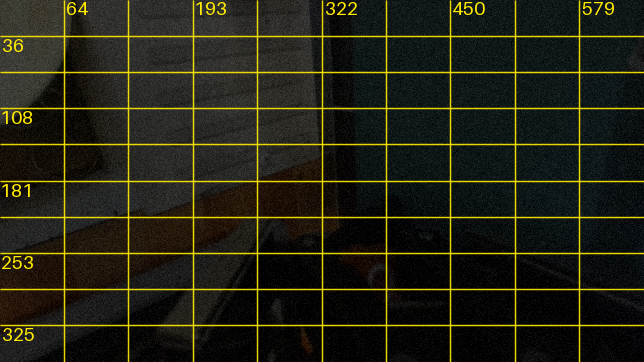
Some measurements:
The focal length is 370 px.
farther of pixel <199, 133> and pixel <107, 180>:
pixel <107, 180>
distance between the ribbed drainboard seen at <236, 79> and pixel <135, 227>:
8.4 cm
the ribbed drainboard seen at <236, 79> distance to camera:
18.1 cm
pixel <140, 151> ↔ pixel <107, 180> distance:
6.6 cm
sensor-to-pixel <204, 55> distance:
16.8 cm
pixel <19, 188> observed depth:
20.7 cm
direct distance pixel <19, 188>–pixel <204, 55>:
13.7 cm
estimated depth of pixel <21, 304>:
14.3 cm
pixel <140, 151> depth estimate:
16.5 cm
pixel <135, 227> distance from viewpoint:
16.7 cm
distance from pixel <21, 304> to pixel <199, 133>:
9.8 cm
